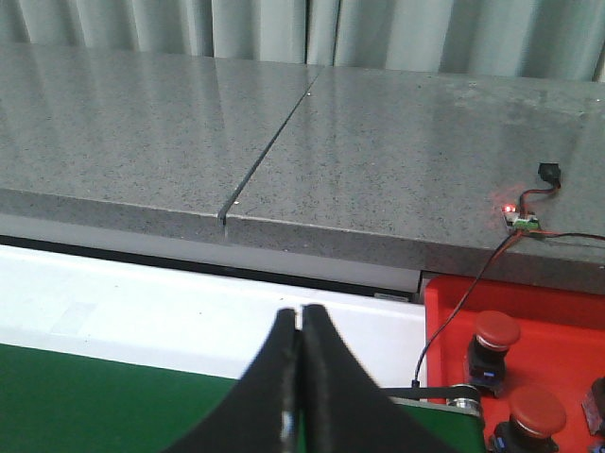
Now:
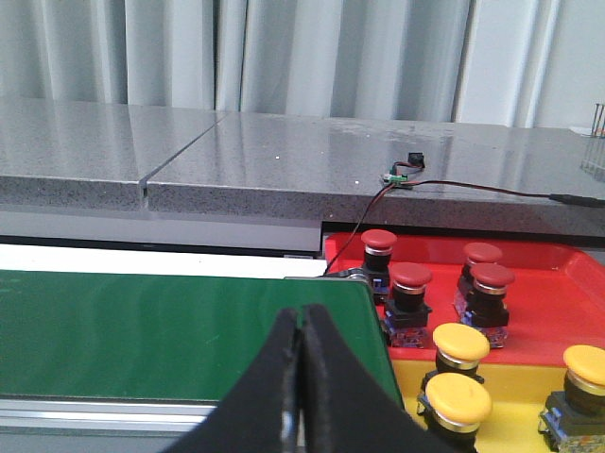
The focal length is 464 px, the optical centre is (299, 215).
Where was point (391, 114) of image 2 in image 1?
[518, 64]
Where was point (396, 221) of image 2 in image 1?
[518, 279]
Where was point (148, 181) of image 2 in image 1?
[228, 213]
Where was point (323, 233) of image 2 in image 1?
[423, 276]
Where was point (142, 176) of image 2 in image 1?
[221, 203]
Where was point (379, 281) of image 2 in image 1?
[490, 376]
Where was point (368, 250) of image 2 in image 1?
[480, 341]
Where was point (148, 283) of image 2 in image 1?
[220, 393]
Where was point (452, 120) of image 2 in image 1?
[596, 76]
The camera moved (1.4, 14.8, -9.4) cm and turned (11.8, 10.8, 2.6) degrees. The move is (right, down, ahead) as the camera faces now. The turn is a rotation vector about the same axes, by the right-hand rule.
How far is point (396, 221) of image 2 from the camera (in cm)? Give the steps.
Match in image 1: (518, 279)
Lens distortion: small
Without the rotation = (518, 279) rotated by (-11.8, -10.8, -2.6) degrees = (431, 365)
Parallax in y = 365 - 221 = 144 px
Pixels from centre = 365 - 215 = 150 px
Depth = (focal length * move down - pixels from centre * move ahead) / parallax = (464 * 14.8 - 150 * (-9.4)) / 144 = (6867.2 - (-1410)) / 144 = 8277.2 / 144 = 57.5 cm
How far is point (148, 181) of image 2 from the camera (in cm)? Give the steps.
Match in image 1: (228, 213)
Lens distortion: small
Without the rotation = (228, 213) rotated by (-11.8, -10.8, -2.6) degrees = (134, 318)
Parallax in y = 318 - 181 = 137 px
Pixels from centre = 318 - 215 = 103 px
Depth = (focal length * move down - pixels from centre * move ahead) / parallax = (464 * 14.8 - 103 * (-9.4)) / 137 = (6867.2 - (-968.2)) / 137 = 7835.4 / 137 = 57.2 cm
